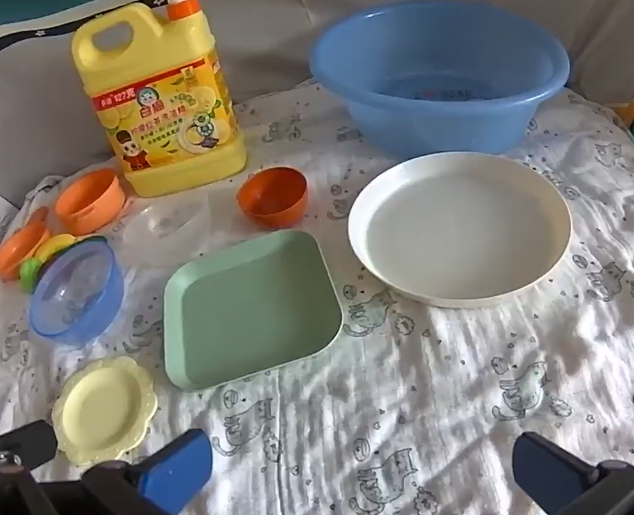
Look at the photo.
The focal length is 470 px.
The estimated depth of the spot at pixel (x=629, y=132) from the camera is 498 mm.
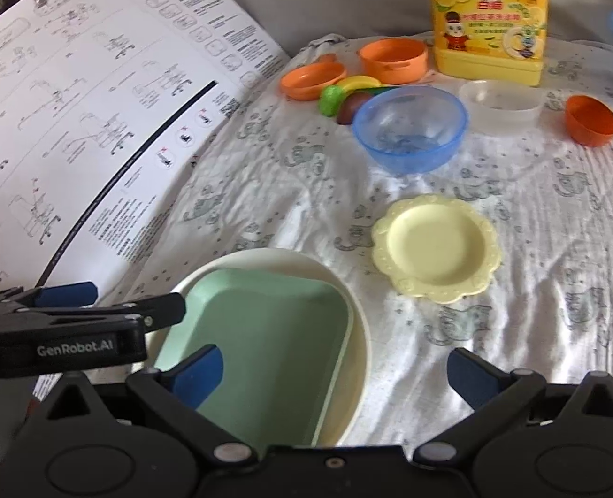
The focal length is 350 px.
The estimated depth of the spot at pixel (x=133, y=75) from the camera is 437 mm.
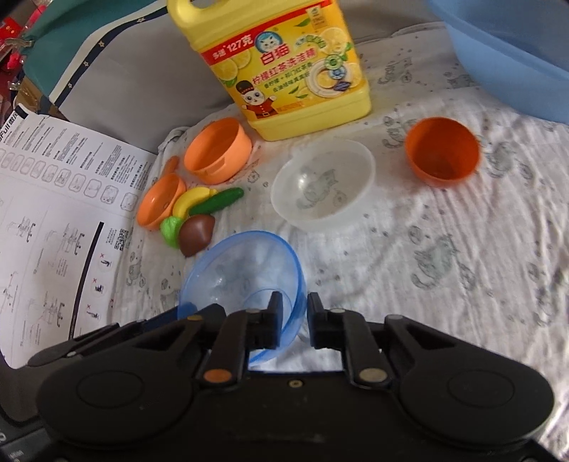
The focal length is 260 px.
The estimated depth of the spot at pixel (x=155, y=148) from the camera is 523 mm.
